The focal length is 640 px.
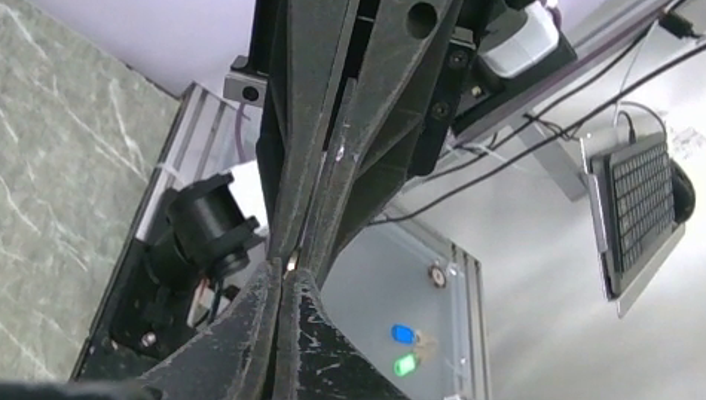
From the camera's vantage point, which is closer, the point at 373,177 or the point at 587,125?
the point at 373,177

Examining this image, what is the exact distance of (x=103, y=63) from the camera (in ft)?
2.484

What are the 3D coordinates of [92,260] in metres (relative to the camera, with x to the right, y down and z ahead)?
(-0.257, 0.060, 0.617)

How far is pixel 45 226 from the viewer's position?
0.599m

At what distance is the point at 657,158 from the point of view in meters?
0.840

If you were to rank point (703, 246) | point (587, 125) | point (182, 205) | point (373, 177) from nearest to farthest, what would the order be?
point (373, 177) → point (182, 205) → point (587, 125) → point (703, 246)

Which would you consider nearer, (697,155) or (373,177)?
(373,177)

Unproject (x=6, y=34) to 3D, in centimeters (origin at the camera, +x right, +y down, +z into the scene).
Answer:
(-38.0, -18.1, 67.7)

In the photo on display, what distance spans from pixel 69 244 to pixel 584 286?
1.110 m

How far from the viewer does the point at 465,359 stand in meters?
0.967

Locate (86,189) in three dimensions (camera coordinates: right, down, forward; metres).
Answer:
(-0.278, -0.011, 0.652)

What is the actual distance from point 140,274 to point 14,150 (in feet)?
0.573

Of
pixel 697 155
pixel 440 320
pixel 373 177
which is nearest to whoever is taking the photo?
pixel 373 177

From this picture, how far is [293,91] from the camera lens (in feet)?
0.537

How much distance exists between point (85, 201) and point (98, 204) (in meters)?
0.014

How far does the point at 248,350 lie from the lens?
9.3 centimetres

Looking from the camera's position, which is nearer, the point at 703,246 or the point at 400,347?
the point at 400,347

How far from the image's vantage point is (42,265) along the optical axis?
1.890 feet

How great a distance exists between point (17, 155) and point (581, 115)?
655mm

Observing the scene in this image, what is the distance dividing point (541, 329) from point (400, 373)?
782mm

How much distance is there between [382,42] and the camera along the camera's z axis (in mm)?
166

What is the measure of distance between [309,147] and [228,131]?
71.1cm

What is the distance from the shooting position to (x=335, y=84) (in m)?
0.166
